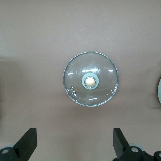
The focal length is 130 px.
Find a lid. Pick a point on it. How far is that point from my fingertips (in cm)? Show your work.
Where the fingertips would meet: pixel (75, 131), depth ≈ 16.4 cm
Lid: pixel (91, 79), depth ≈ 53.3 cm
Forward = object depth - fingertip depth = 53.3 - 16.4 = 36.9 cm
Right of the fingertips ≈ 4.1 cm
Down from the fingertips ≈ -7.4 cm
Distance = √(forward² + right² + down²) = √(36.9² + 4.1² + (-7.4)²) = 37.9 cm
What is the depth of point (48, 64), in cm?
56.7
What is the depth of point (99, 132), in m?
0.605
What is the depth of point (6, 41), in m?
0.562
